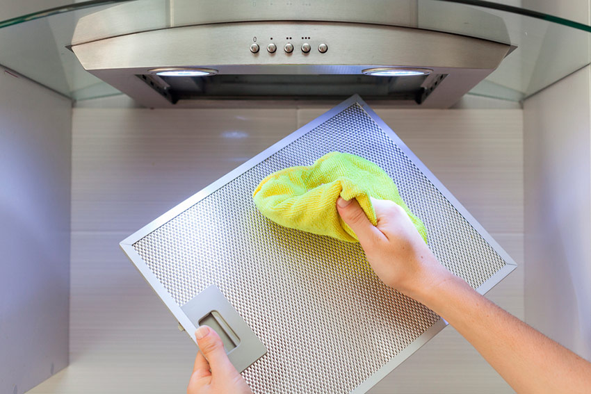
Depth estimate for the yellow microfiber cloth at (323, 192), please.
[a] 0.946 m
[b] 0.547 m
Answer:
b
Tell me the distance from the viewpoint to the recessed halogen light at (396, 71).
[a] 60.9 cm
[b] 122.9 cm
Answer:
a
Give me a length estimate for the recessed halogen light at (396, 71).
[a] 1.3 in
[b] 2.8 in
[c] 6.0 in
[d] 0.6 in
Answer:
b
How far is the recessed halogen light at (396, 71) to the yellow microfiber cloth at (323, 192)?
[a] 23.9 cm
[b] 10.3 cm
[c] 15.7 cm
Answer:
c
